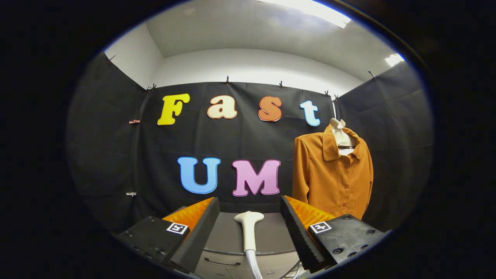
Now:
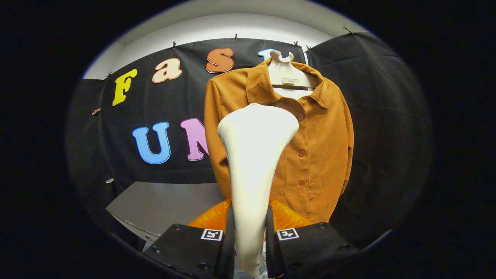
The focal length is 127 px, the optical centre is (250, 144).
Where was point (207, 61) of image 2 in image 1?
[260, 108]
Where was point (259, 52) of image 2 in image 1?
[301, 104]
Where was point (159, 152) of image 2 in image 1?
[204, 183]
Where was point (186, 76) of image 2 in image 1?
[241, 118]
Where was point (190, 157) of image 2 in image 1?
[234, 193]
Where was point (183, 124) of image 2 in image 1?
[235, 164]
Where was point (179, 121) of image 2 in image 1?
[232, 160]
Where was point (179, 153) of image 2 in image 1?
[225, 188]
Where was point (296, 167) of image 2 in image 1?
[342, 195]
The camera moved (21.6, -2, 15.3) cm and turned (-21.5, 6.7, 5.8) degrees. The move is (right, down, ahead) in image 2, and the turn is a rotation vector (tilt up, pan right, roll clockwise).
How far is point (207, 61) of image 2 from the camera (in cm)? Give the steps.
In image 1: (260, 108)
Lens distortion: too large to triangulate
Depth ≈ 66.3 cm
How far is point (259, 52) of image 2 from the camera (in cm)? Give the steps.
In image 1: (301, 104)
Lens distortion: too large to triangulate
Depth ≈ 71.7 cm
